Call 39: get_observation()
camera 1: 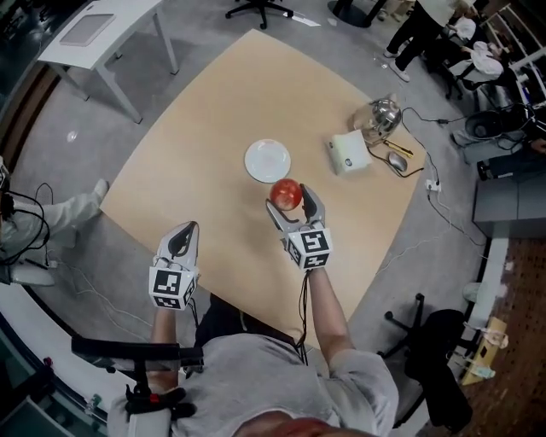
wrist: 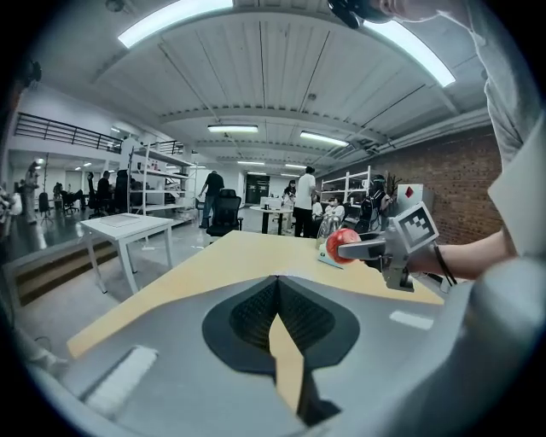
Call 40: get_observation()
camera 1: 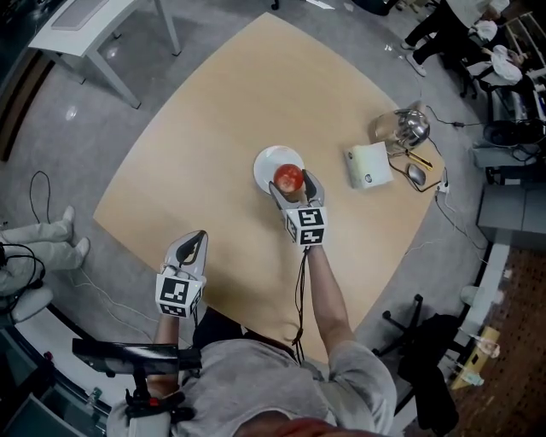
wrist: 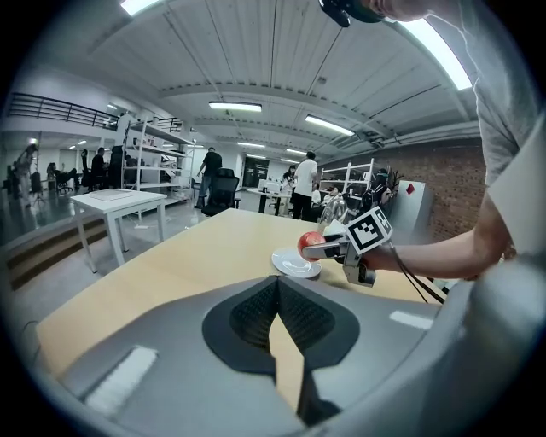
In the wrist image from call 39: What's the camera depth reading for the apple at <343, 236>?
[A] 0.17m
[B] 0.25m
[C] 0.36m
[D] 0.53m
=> B
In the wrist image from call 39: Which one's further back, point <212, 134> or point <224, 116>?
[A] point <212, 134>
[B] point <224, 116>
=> A
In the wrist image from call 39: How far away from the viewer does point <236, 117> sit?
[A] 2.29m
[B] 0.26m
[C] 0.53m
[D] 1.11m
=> A
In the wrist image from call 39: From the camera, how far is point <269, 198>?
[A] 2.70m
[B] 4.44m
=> A
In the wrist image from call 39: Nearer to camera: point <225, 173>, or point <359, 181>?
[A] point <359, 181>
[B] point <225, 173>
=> A
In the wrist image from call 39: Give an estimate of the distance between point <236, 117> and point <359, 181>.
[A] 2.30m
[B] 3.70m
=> B
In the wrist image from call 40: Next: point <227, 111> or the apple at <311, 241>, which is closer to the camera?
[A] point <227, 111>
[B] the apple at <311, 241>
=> B
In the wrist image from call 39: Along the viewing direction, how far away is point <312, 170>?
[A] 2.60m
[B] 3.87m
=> A
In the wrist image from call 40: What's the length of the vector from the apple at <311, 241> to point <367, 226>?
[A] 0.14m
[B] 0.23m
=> A
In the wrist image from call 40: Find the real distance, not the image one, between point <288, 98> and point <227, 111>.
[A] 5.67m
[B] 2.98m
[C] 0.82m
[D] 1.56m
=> D
